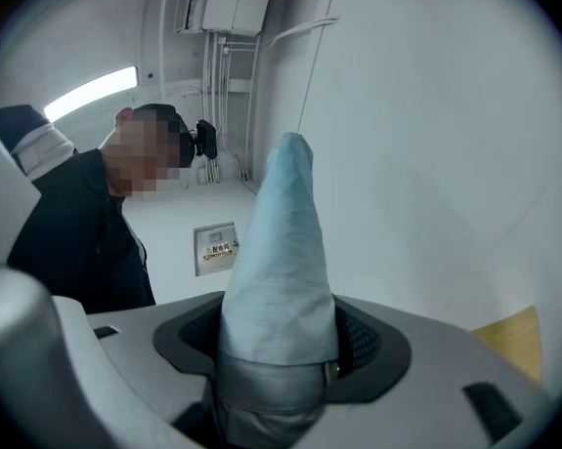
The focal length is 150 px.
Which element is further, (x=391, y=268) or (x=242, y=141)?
(x=242, y=141)

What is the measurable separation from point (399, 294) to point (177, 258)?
5.561 ft

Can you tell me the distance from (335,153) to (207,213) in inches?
59.34

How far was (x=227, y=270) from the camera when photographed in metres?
1.281

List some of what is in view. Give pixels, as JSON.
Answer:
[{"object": "umbrella", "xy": [278, 259]}]

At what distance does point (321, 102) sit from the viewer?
0.688 m

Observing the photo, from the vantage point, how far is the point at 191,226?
149.0 centimetres

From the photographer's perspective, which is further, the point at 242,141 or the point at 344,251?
the point at 242,141

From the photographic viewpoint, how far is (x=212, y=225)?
60.98 inches

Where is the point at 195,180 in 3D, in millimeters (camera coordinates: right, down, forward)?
(-1210, -628, 1886)

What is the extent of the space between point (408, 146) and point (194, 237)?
1.768m

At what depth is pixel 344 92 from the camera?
1.747 ft

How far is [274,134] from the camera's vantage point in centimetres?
131.9

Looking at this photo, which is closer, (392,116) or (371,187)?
(392,116)

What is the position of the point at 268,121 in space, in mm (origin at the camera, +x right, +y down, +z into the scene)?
(-138, -1092, 1370)

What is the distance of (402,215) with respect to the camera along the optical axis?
0.468 metres

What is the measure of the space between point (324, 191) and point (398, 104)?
0.581 m

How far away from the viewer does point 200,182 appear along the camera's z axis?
1898 mm
